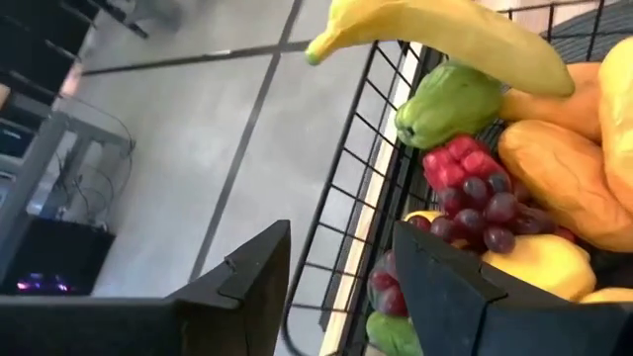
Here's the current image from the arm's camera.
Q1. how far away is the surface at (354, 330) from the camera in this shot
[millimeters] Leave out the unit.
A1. 294

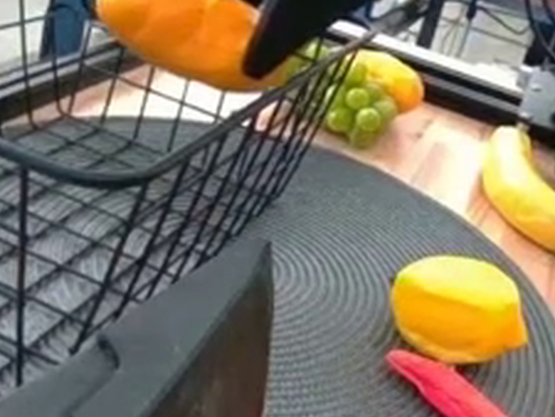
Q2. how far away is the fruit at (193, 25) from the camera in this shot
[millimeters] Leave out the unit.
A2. 336

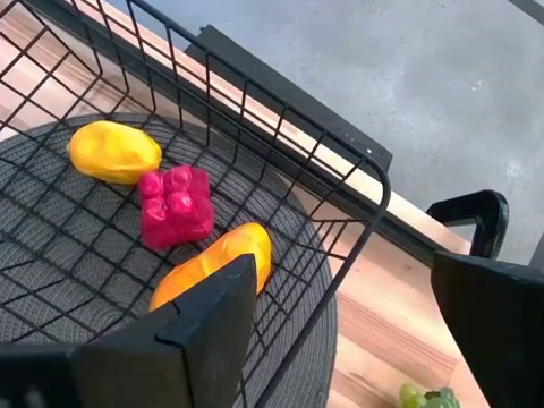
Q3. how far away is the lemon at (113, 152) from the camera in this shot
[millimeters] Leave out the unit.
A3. 297

